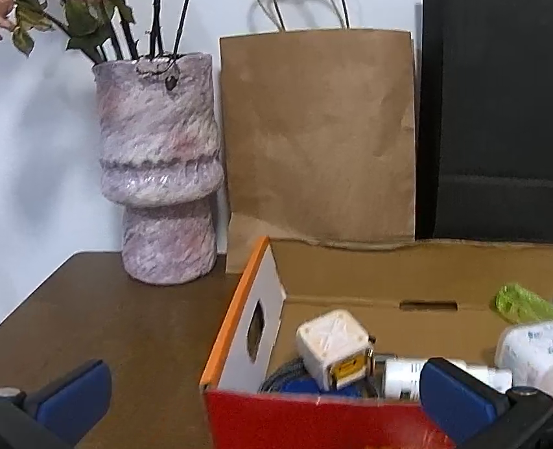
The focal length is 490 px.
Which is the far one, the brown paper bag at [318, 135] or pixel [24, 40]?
the brown paper bag at [318, 135]
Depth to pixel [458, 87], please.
about 426 mm
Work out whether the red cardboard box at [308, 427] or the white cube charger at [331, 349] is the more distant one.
the white cube charger
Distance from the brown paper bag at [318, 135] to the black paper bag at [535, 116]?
about 227 mm
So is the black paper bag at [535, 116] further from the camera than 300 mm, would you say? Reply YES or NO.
YES
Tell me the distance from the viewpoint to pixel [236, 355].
about 307 mm
